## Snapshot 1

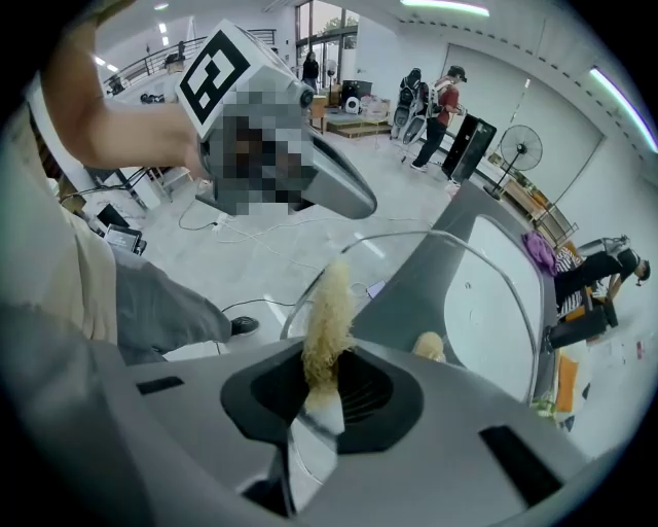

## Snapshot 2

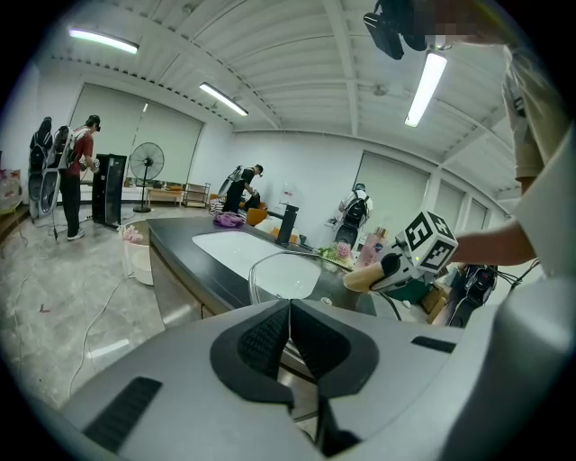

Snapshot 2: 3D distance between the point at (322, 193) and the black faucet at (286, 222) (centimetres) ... 267.4
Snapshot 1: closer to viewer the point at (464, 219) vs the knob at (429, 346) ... knob at (429, 346)
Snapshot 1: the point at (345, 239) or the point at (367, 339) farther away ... point at (345, 239)
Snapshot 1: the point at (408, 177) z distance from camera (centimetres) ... 191.3
